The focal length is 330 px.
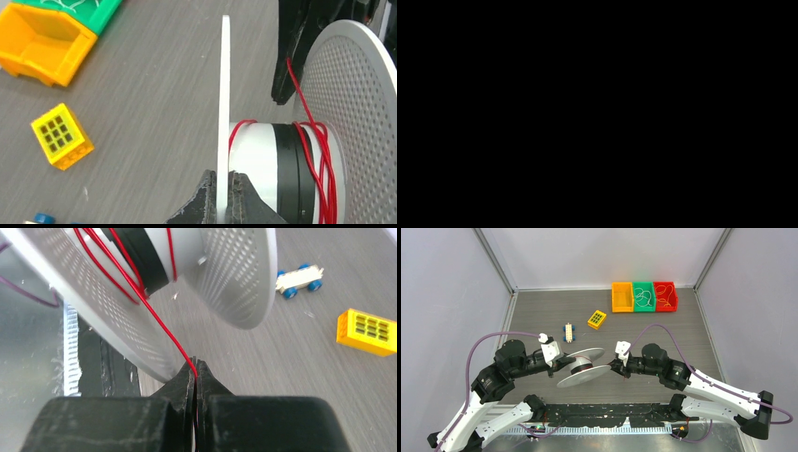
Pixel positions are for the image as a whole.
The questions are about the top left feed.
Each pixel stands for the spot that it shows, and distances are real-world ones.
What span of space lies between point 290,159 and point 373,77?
0.055 metres

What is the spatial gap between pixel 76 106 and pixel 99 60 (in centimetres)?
10.5

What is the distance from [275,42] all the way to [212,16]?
14.4 centimetres

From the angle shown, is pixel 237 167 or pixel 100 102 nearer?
pixel 237 167

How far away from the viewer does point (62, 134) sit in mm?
555

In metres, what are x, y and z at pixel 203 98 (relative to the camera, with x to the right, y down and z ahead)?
(0.011, -0.022, 0.567)

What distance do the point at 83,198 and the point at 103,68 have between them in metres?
0.255

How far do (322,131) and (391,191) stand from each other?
64mm

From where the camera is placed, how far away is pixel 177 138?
21.25 inches

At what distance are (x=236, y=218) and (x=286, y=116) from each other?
0.449m

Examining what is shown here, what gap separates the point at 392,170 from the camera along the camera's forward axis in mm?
108

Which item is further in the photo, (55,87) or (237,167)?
(55,87)

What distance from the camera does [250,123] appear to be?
0.592 ft

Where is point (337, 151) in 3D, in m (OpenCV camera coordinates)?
(0.070, 0.020, 0.157)

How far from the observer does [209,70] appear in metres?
0.595

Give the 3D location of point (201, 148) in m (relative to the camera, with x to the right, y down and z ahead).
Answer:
(0.006, 0.060, 0.520)

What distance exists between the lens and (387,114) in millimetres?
116

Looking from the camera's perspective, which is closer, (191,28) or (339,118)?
(339,118)

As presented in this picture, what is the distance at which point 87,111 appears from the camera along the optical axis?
61.1cm

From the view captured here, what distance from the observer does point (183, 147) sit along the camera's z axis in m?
0.530

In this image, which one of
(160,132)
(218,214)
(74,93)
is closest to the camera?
(218,214)

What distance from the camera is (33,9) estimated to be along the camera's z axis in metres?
0.659

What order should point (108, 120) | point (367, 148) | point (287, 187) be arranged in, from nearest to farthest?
point (367, 148), point (287, 187), point (108, 120)
